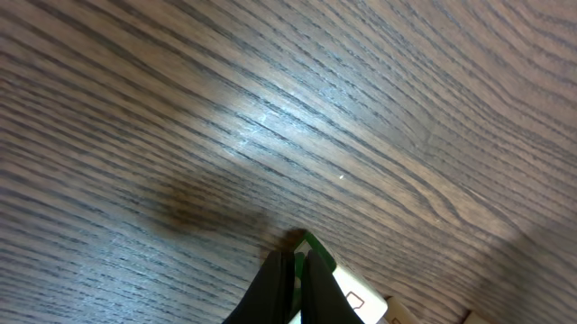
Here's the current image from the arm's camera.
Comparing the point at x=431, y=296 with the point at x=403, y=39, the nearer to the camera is the point at x=403, y=39.
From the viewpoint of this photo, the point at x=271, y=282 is 0.070 m away.
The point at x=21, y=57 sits 0.085 m from the camera.
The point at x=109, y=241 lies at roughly 0.103 m from the camera.
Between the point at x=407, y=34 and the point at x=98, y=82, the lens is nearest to the point at x=98, y=82.
